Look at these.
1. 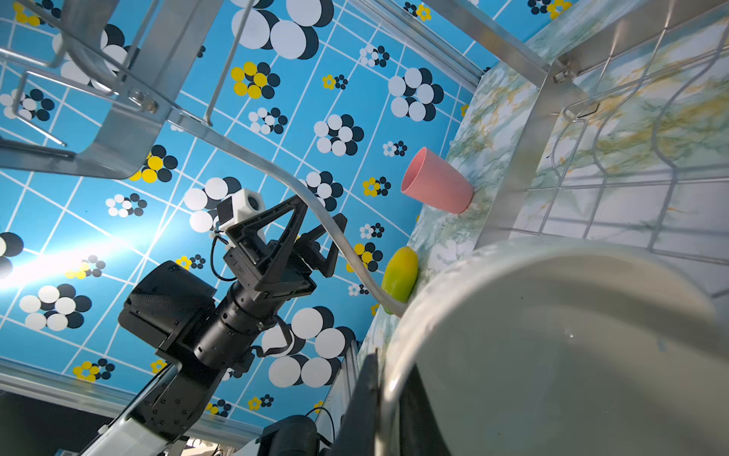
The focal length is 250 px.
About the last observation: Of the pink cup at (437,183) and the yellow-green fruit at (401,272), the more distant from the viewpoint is the yellow-green fruit.
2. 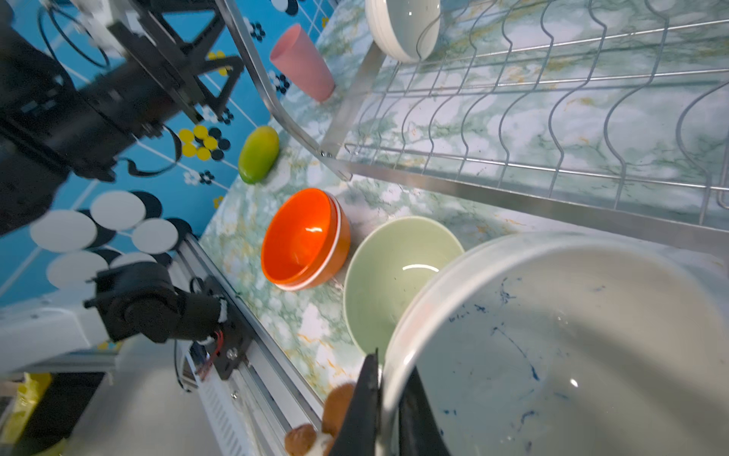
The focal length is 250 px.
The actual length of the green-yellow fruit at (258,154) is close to 11.8 centimetres.
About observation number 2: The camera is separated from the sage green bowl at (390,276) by 26.3 centimetres.
